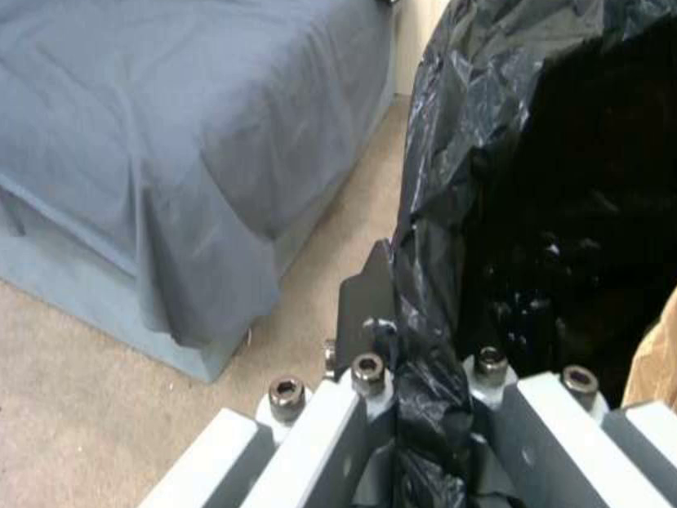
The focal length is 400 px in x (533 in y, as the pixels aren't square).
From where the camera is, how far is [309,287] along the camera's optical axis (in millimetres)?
676

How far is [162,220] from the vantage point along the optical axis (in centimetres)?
39.9

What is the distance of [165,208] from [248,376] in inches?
9.77

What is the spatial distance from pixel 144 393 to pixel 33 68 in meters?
0.34

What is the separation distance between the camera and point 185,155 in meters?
0.40

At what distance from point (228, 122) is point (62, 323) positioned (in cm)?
45.3

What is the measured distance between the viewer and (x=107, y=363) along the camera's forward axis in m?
0.62

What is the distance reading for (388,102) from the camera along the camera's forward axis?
1.02 m

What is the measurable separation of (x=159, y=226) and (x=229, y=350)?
224mm

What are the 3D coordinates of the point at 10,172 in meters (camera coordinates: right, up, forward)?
(-0.356, 0.066, 0.451)

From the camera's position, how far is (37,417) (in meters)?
0.57

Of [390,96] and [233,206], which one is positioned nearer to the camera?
[233,206]

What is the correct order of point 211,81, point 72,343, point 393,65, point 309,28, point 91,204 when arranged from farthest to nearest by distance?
point 393,65 → point 72,343 → point 309,28 → point 211,81 → point 91,204

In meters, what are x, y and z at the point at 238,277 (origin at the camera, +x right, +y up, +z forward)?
(-0.109, -0.020, 0.446)

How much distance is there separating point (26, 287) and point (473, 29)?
82.6 centimetres

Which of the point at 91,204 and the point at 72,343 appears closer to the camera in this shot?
the point at 91,204

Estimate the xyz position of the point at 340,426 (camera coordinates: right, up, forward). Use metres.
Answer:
(0.001, -0.027, 0.084)

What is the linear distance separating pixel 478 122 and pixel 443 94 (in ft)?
0.04

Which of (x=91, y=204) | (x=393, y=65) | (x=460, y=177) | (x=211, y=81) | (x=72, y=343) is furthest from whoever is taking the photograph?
(x=393, y=65)

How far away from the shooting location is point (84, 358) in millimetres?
626

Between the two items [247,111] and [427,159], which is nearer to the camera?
[427,159]

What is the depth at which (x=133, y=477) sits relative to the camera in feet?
1.65

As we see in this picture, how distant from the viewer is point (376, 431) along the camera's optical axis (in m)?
0.10
